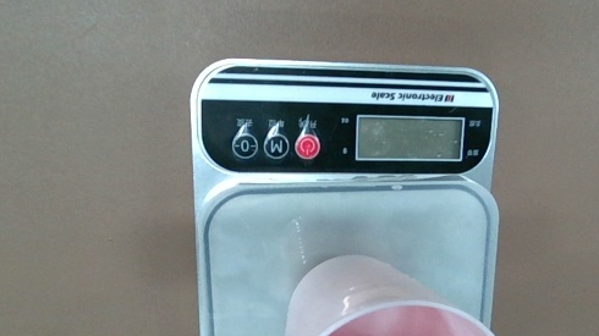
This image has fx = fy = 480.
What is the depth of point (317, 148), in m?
0.224
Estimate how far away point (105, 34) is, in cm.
21.9
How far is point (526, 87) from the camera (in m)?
0.253
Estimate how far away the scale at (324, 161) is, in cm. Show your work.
True size: about 14.6 cm
Edge pixels: (197, 238), (496, 229)
Apparent size = sqrt((496 - 197)^2 + (238 - 229)^2) = 299 px
Distance = focal length * true size / apparent size = 480 * 14.6 / 299 = 23.4 cm
